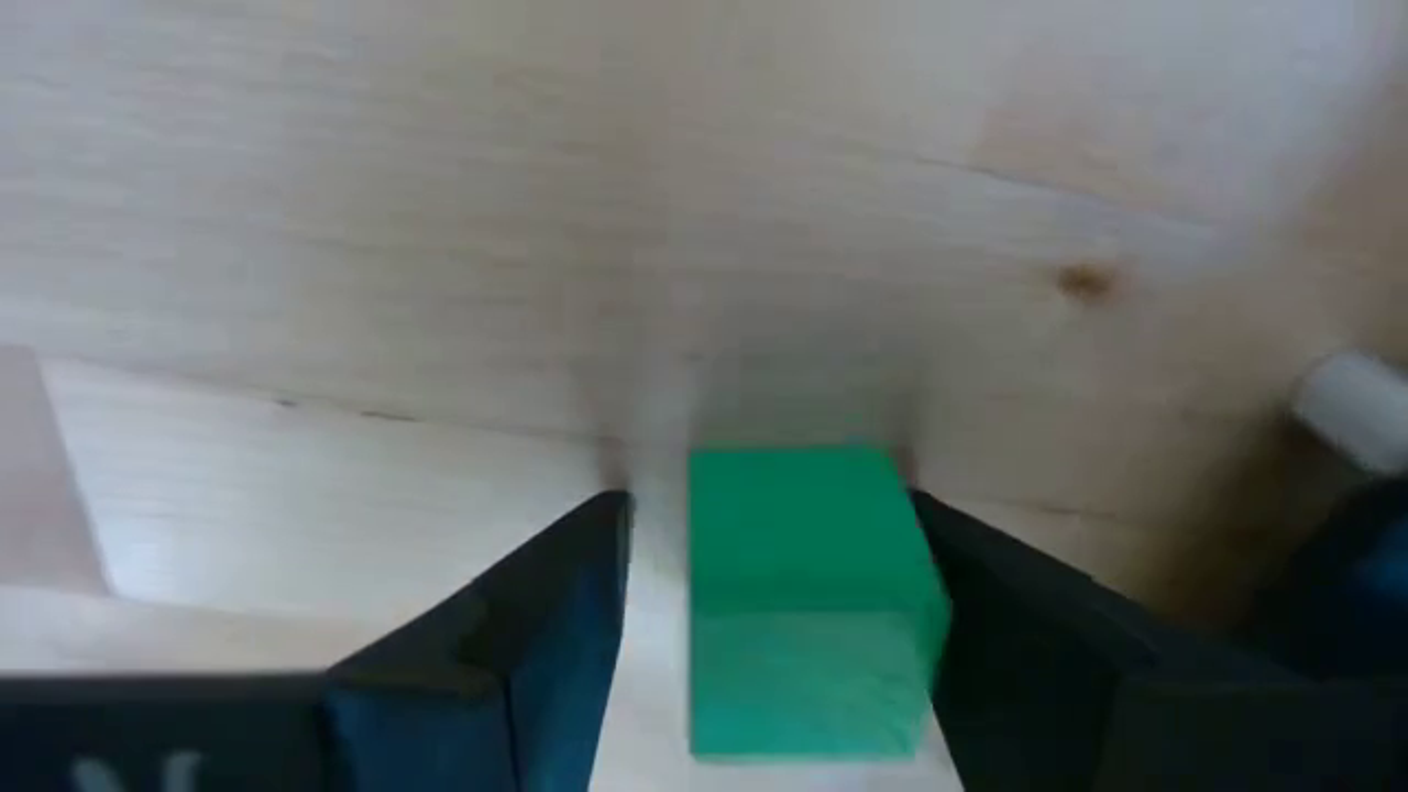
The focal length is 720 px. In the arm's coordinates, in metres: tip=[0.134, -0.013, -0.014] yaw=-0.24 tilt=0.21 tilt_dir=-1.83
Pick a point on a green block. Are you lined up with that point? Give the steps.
Green block: pixel (797, 595)
Where the gripper would land: (772, 513)
Offset right in the image: about 0.000 m
Offset up in the image: about 0.010 m, ignoring height (the point only appears below the landing spot because of the viewpoint)
Image right, in the arm's axes = (cos(yaw), sin(yaw)) = (cos(-0.24), sin(-0.24)) = (0.971, -0.238)
Image up, in the arm's axes = (-sin(yaw), cos(yaw)) = (0.238, 0.971)
Move = offset right * image right + offset up * image up = 0.000 * (0.971, -0.238) + 0.010 * (0.238, 0.971) = (0.002, 0.010) m
Target = tip + move = (0.134, -0.013) + (0.002, 0.010) = (0.136, -0.003) m
Distance to move = sqrt(0.002^2 + 0.010^2) = 0.010 m
Lined up (within 0.02 m)? 0.010 < 0.02, so yes
